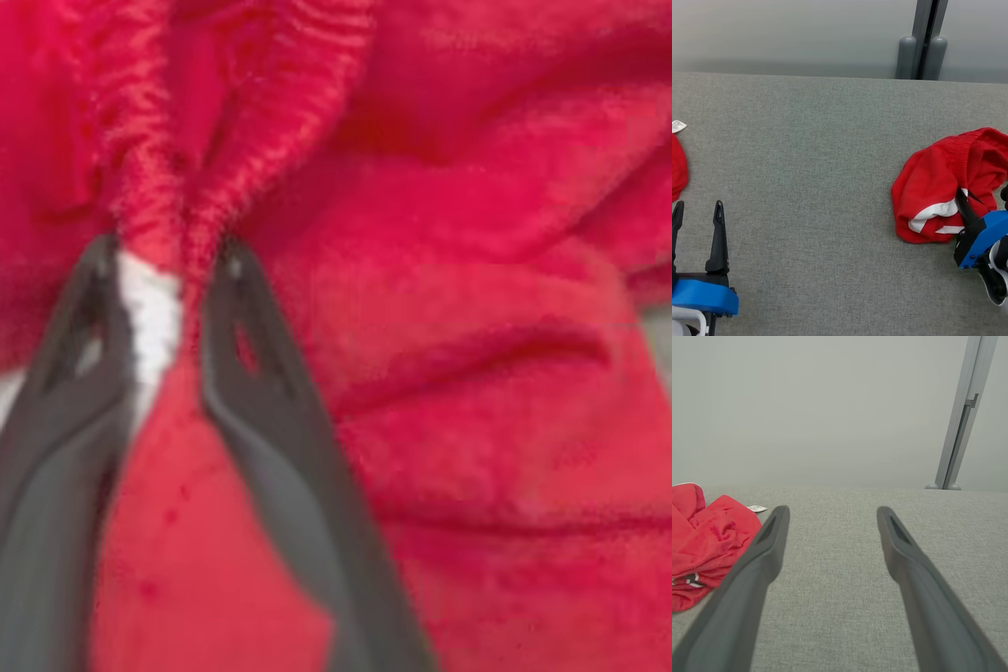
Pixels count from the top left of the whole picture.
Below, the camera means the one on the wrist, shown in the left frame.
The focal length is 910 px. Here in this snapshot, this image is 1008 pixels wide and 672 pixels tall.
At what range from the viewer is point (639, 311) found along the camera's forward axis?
13.0 cm

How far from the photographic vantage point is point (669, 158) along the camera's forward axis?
0.12m

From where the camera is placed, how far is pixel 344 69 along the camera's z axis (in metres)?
0.10

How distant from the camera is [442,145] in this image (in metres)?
0.11
